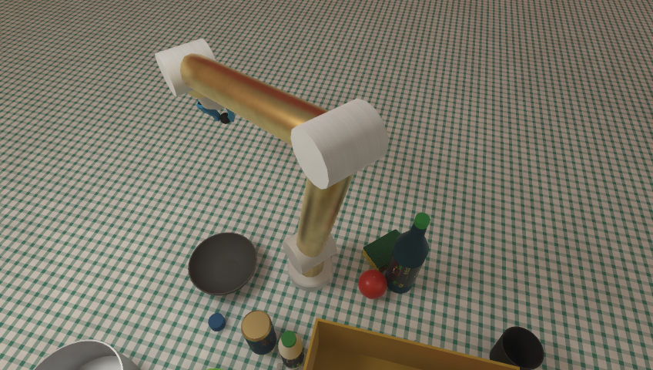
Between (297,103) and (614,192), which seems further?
(614,192)

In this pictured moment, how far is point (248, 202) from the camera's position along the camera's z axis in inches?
45.09

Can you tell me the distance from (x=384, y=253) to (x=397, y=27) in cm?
124.1

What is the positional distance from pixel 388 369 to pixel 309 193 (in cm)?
51.3

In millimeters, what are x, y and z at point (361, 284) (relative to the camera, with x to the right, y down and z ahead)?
(88, 250, 930)

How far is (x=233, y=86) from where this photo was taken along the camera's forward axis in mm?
621

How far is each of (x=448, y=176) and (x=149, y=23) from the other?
5.132 feet

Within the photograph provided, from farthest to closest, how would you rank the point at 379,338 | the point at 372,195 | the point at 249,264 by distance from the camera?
the point at 372,195
the point at 249,264
the point at 379,338

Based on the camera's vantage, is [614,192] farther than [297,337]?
Yes

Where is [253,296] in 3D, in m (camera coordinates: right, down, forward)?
(-0.189, 0.288, 0.962)

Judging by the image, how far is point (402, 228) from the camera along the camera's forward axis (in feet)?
3.584

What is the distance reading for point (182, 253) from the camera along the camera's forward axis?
1037 mm

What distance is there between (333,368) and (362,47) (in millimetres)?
1333

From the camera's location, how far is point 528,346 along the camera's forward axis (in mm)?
825

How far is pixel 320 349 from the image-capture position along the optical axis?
34.69 inches

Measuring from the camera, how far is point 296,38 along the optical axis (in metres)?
1.718

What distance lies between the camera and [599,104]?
1447 millimetres
